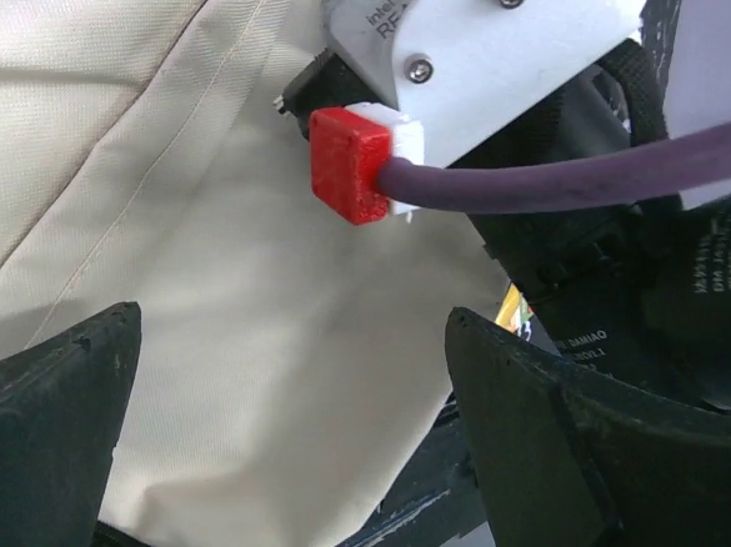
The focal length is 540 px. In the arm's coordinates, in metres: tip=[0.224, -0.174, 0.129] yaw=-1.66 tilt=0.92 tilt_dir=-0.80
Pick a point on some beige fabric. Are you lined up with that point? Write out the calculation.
Beige fabric: pixel (45, 160)
Where the gripper would land, going straight down: (188, 274)
Offset right in the picture ≈ -0.048 m
Offset up in the picture ≈ 0.042 m
Picture right, in the arm's axes = (cos(yaw), sin(yaw)) = (cos(-1.66), sin(-1.66)) = (-0.089, -0.996)
Picture up, in the arm's axes = (-sin(yaw), cos(yaw)) = (0.996, -0.089)
Move = offset right * picture right + offset up * picture up = -0.048 * (-0.089, -0.996) + 0.042 * (0.996, -0.089) = (0.046, 0.044) m
Goal = tip + move = (0.224, -0.174) + (0.046, 0.044) = (0.270, -0.130) m
Distance to move = sqrt(0.046^2 + 0.044^2) = 0.064 m
Lined up (within 0.02 m)? 0.064 >= 0.02, so no
